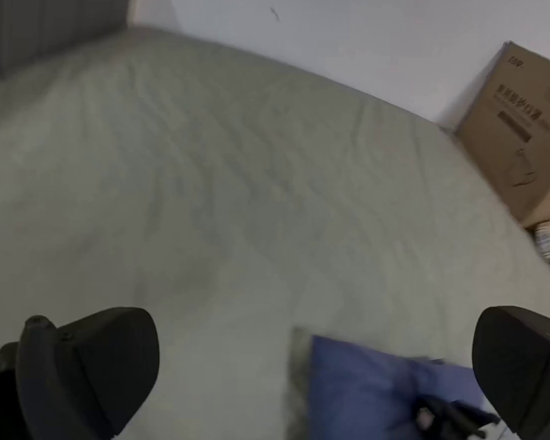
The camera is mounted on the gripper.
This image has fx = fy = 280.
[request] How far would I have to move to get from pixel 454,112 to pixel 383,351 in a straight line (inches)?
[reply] Best guess: 44.9 inches.
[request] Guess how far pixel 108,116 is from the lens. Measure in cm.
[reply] Approximately 44.1 centimeters.
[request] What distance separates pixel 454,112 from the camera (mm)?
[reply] Depth: 1005 millimeters.
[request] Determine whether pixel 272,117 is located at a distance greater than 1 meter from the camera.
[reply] nope
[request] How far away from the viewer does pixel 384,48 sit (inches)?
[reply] About 34.4 inches from the camera.
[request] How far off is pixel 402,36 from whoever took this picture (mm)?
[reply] 825 millimeters, roughly.
